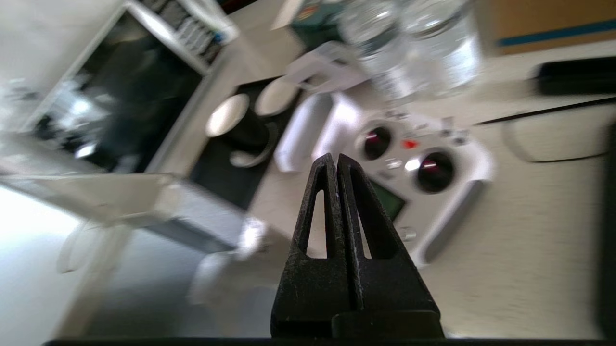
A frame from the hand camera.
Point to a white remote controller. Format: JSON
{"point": [423, 167]}

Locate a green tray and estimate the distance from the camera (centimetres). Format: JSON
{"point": null, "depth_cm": null}

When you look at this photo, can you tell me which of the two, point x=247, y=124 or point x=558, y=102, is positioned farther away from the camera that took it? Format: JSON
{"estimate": "point x=247, y=124"}

